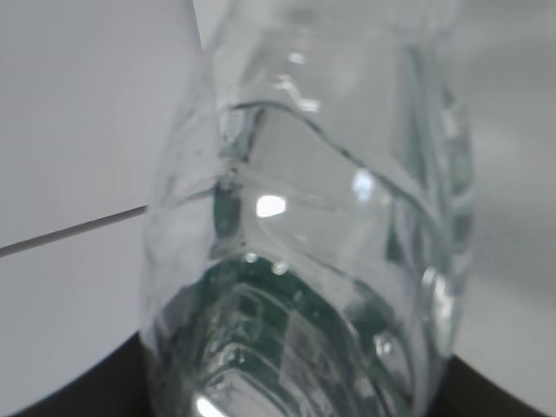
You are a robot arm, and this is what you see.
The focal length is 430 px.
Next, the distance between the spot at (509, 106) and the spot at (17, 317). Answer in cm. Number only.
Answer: 38.4
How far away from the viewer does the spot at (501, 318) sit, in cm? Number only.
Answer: 25.2
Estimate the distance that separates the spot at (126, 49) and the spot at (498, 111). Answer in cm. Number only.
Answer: 31.3
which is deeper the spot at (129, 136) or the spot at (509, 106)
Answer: spot at (129, 136)
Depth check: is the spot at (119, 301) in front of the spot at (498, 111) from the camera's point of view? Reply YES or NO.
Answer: NO
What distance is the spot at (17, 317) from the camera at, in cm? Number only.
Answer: 35.2
